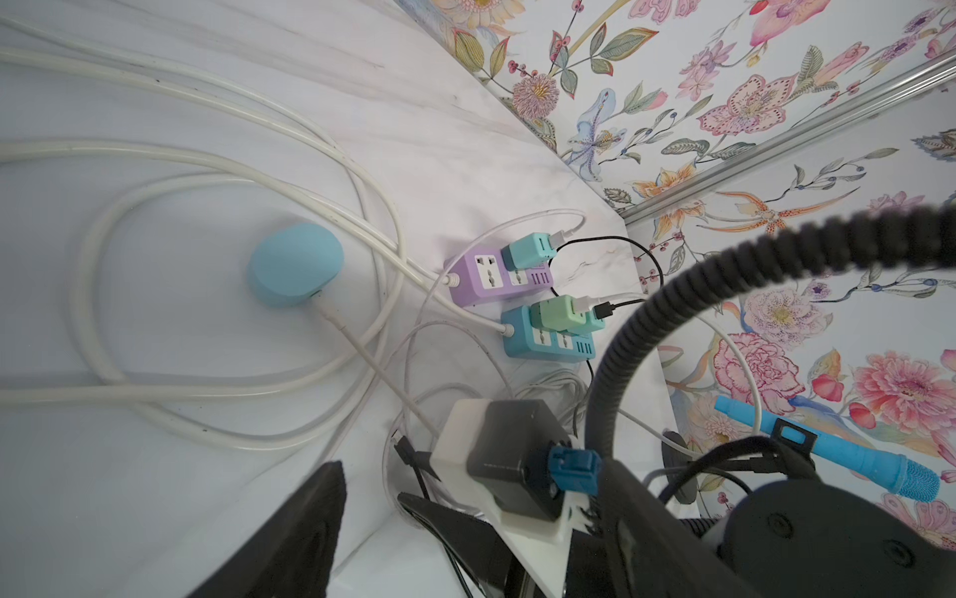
If the gripper pushed the blue power strip @ (533, 343) sideways away from itself, which way would the blue power strip @ (533, 343) slide, right or left, from the camera's view? right
To find the teal charger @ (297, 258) in a copy of this photo rotated 180 degrees, should you look on the right or left? right
Raising the minimum range of a depth filter until one of the blue power strip @ (533, 343) or the teal charger is dropped, which goes first? the teal charger
Sweeping your eyes across from the left edge, would the teal charger be seen before or after the midpoint? before
If I tell someone to run a cable straight from the camera to one object, which needs less cable, the teal charger or the blue power strip @ (533, 343)? the teal charger
